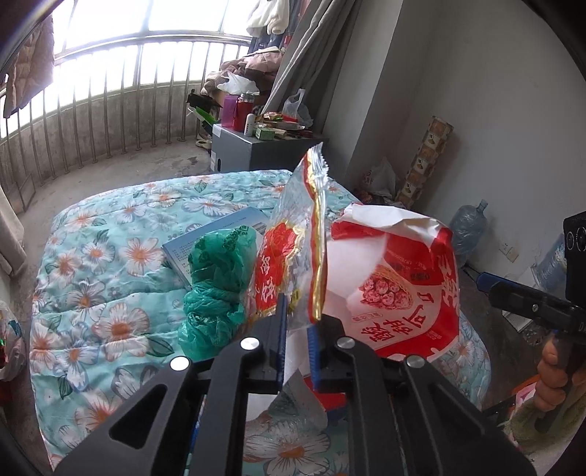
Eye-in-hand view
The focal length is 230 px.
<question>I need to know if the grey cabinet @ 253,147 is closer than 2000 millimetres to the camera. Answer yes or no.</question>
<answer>Yes.</answer>
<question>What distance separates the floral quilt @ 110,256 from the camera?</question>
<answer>Somewhere near 220 millimetres.</answer>
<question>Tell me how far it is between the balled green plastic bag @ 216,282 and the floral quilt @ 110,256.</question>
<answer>Roughly 179 millimetres.</answer>
